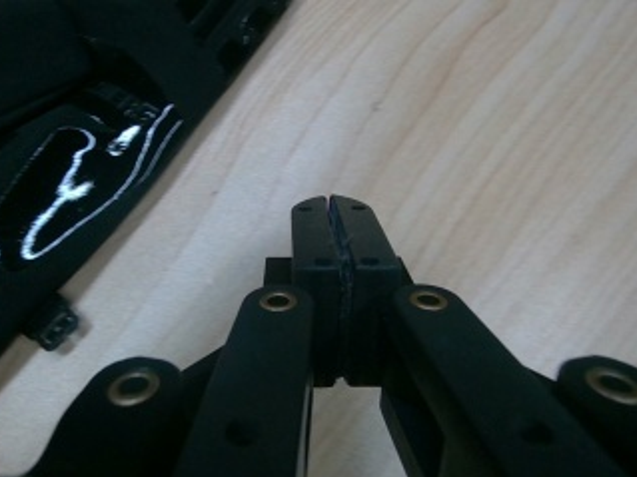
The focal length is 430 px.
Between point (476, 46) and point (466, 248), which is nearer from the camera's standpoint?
point (466, 248)

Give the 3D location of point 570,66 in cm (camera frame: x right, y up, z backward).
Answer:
(9.0, 6.2, -15.9)

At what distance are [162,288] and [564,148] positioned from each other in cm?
13.5

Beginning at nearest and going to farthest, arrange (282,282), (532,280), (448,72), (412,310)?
(412,310)
(282,282)
(532,280)
(448,72)

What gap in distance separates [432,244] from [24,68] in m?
0.14

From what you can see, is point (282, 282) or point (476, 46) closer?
point (282, 282)

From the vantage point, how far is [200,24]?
14.9cm

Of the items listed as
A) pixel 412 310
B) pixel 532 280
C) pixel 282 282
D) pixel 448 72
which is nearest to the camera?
pixel 412 310

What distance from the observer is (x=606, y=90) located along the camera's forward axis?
15.6cm

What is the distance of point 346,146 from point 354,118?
0.01 meters

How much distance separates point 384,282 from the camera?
8.2cm

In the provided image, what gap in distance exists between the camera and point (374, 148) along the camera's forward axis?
0.14 meters

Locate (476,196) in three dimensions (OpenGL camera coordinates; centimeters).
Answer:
(4.9, 1.3, -13.7)

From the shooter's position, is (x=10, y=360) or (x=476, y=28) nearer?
(x=10, y=360)

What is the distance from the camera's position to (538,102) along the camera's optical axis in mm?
153

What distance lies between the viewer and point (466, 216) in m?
0.14

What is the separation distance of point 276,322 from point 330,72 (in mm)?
112

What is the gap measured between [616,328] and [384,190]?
75mm

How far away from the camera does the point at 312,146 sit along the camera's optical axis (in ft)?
0.47

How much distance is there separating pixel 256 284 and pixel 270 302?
0.05 meters

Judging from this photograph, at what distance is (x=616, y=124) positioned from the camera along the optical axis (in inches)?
5.92

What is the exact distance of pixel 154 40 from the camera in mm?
143

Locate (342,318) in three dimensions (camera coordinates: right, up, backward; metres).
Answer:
(0.005, -0.016, -0.085)
